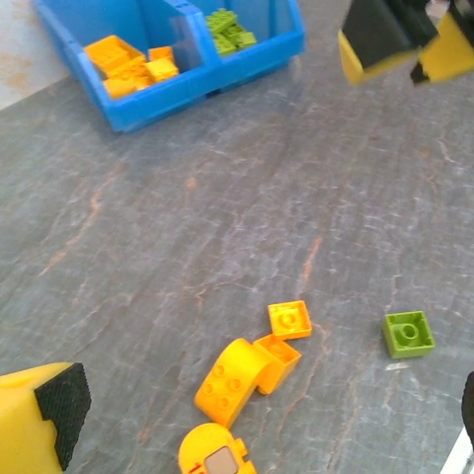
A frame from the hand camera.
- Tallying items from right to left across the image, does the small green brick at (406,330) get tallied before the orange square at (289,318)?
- Yes
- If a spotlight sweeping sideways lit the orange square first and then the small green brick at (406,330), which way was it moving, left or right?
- Right
